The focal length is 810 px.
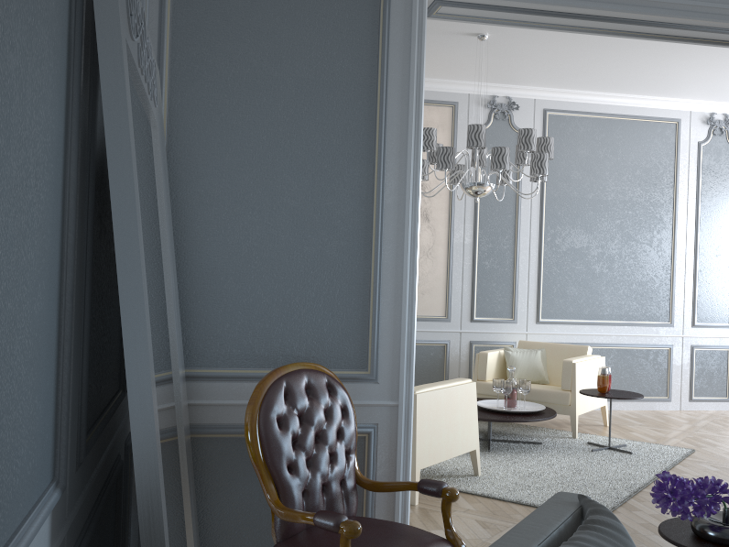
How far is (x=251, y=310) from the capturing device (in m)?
2.89

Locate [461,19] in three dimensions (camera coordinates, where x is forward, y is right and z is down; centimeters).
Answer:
(328, 39, -103)

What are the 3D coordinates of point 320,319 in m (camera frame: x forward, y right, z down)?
(2.94, -0.16, 0.17)

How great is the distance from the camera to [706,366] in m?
7.26

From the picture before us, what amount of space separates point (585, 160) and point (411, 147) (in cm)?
443

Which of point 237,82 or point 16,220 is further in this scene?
point 237,82

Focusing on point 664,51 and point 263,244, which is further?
point 664,51

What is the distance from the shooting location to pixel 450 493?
2.60 m

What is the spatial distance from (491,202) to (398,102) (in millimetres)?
4002

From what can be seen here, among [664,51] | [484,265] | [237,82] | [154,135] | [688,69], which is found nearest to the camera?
[154,135]

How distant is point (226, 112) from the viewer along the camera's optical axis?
9.40 feet

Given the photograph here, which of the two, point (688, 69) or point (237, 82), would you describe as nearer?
point (237, 82)

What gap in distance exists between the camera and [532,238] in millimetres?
6945

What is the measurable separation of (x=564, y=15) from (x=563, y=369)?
10.5 ft

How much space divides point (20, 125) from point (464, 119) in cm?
603

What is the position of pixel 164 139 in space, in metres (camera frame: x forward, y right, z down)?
(2.70, -0.67, -0.45)

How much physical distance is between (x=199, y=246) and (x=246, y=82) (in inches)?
23.8

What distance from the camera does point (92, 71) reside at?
1587 millimetres

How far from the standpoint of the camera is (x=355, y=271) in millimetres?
2959

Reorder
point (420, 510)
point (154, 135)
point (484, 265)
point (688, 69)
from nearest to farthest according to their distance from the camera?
point (154, 135) < point (420, 510) < point (688, 69) < point (484, 265)

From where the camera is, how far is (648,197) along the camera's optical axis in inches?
281

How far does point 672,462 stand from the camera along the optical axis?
5108 millimetres

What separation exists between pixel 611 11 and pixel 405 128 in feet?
3.15
